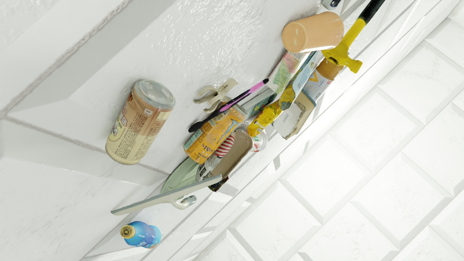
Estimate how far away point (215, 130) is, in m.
0.671
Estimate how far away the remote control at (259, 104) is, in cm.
84.0
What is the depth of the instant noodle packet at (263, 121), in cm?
89.8
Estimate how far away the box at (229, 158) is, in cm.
76.1
